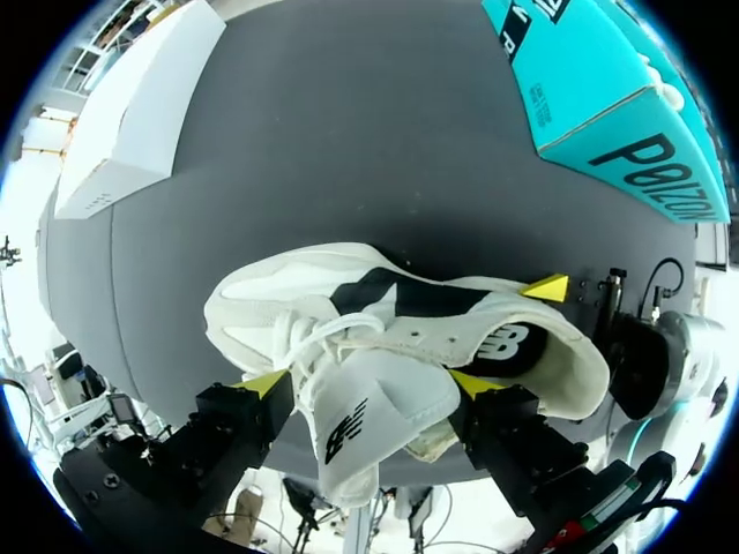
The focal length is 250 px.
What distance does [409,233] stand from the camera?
0.191 metres

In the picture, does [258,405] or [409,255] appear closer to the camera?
[258,405]

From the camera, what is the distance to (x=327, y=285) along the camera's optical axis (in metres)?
0.150

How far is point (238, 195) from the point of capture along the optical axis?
196 millimetres

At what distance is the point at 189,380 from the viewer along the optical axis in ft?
0.766

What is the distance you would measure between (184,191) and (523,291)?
348 millimetres

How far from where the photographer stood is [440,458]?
22.1cm

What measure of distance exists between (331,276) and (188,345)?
8.70 inches

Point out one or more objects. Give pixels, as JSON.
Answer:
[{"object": "tongue", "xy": [377, 423]}]

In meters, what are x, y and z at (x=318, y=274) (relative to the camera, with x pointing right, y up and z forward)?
(-0.033, 0.006, 0.151)

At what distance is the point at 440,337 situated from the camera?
4.00 inches

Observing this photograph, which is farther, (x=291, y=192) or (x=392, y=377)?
(x=291, y=192)

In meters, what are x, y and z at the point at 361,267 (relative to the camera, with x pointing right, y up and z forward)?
(-0.005, 0.010, 0.156)

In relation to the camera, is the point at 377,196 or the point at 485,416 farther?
the point at 377,196

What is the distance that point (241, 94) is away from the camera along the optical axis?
0.180 m

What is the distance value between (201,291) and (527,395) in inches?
10.89

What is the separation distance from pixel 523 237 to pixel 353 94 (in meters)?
0.202

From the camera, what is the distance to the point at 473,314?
0.111m
